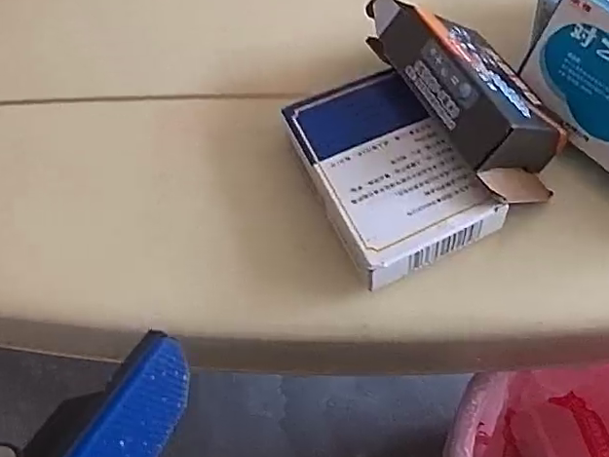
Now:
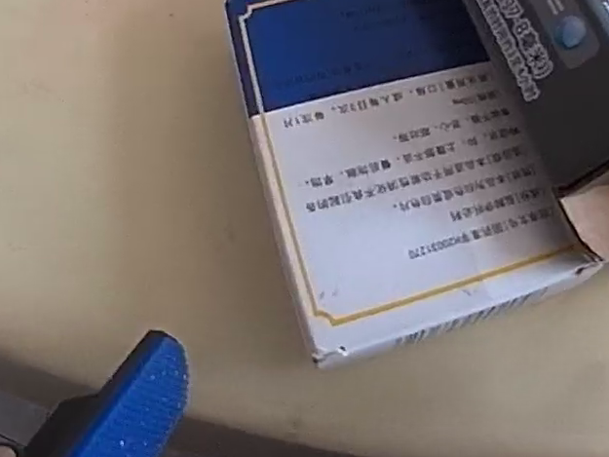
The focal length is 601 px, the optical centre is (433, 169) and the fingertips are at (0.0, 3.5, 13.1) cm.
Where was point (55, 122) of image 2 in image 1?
[182, 194]
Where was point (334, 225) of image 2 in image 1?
[367, 207]
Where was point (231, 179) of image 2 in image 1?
[300, 205]
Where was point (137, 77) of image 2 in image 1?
[231, 161]
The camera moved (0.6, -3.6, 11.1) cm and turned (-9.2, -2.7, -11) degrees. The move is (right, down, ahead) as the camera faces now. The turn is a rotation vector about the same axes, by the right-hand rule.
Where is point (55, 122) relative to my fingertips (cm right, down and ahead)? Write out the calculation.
Match in image 1: (182, 194)
Lens distortion: too large to triangulate
Depth ≈ 13.6 cm
Right of the camera ≈ -10.0 cm
Down from the camera ≈ -1.2 cm
Offset = (right, down, depth) - fingertips = (-10.0, -1.2, 13.6) - (0.0, 3.5, 13.1) = (-10.0, -4.7, 0.5) cm
Between the fingers? no
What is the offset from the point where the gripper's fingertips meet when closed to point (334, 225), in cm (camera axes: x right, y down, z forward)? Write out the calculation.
Match in image 1: (367, 207)
Lens distortion: small
Without the rotation = (367, 207) rotated by (9.2, 2.7, 11) degrees = (398, 100)
Disparity in y = 100 - 225 = -125 px
Pixels from centre = 100 - 169 = -69 px
Depth = (focal length × move down - pixels from centre × move ahead) / disparity = (601 × (-3.6) - (-69) × 11.1) / (-125) = (-2163.6 - (-765.9)) / (-125) = -1397.7 / (-125) = 11.2 cm
Right of the camera = (x - centre x) × depth / focal length = (334 - 433) × 11.2 / 601 = -1.8 cm
Down from the camera = (y - centre y) × depth / focal length = (225 - 169) × 11.2 / 601 = 1.0 cm
Offset = (right, down, depth) - fingertips = (-1.8, 1.0, 11.2) - (0.0, 3.5, 13.1) = (-1.8, -2.5, -1.9) cm
Between the fingers? no
